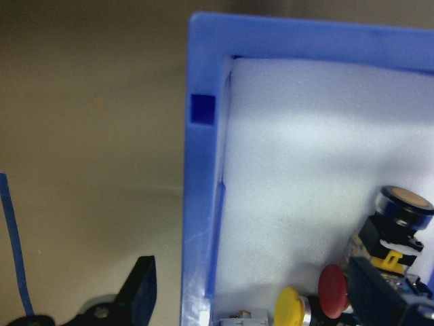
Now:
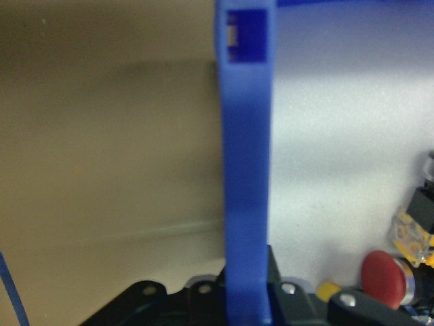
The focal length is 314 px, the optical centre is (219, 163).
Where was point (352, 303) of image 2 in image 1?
moved
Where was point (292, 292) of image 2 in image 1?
on the gripper
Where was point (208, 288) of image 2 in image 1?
on the gripper
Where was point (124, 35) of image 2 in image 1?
out of view
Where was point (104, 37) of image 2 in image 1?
out of view
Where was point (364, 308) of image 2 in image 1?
on the gripper
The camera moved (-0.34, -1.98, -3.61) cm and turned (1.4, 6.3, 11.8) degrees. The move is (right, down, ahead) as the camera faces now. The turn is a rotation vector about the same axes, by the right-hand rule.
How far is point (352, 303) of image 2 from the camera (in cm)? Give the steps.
Match in image 1: it moved, so can't triangulate
Estimated depth: about 10.2 cm
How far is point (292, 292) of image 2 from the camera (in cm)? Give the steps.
Match in image 1: it moves with the camera, so can't triangulate
Estimated depth: about 11.2 cm
